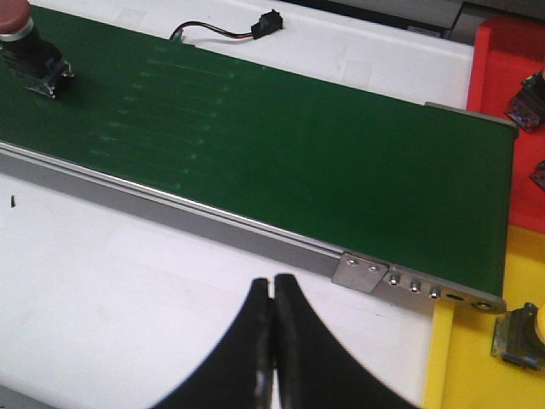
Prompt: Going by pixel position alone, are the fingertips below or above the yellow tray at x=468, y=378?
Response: above

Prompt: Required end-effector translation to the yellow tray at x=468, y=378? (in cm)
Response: right by 14.7cm; down by 17.3cm; forward by 15.6cm

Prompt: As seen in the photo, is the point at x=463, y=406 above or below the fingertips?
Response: below

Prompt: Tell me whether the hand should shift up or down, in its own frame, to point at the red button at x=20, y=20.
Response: up

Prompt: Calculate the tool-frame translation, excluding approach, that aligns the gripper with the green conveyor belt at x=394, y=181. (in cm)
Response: right by 9.3cm; down by 3.4cm

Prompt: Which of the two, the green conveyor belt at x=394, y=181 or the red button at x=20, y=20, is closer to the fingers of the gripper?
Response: the green conveyor belt

